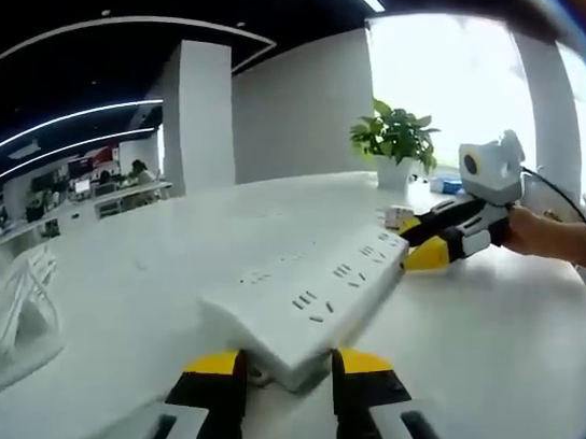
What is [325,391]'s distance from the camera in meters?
0.097

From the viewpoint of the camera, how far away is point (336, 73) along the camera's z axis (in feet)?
7.267

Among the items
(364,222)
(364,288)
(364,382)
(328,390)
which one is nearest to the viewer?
(364,382)

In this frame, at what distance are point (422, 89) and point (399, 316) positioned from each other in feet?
7.845

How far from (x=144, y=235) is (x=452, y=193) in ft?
3.360

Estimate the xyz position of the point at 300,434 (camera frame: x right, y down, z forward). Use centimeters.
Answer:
(0.5, 10.1, 7.2)

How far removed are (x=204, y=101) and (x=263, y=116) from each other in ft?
2.861

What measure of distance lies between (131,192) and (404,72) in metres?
3.083

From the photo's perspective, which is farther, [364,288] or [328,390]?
[364,288]

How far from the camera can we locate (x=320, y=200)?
0.571m

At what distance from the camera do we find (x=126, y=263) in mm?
246

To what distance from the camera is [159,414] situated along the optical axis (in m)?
0.042

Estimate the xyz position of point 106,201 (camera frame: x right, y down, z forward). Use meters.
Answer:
(-1.810, -0.235, 1.667)

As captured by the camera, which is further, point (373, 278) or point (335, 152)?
point (335, 152)

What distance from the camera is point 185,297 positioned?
183 mm

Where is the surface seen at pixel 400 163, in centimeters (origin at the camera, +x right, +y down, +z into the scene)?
(40.1, -22.0, 77.2)

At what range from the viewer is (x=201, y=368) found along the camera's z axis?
0.074 metres

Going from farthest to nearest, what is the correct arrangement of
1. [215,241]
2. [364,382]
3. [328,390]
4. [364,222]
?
[364,222] > [215,241] > [328,390] > [364,382]

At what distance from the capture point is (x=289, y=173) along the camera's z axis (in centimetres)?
292.7

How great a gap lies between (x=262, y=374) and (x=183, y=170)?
268.0 centimetres

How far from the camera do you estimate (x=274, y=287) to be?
0.138 m

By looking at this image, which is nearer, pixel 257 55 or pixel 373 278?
pixel 373 278

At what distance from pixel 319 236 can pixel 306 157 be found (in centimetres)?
253.1
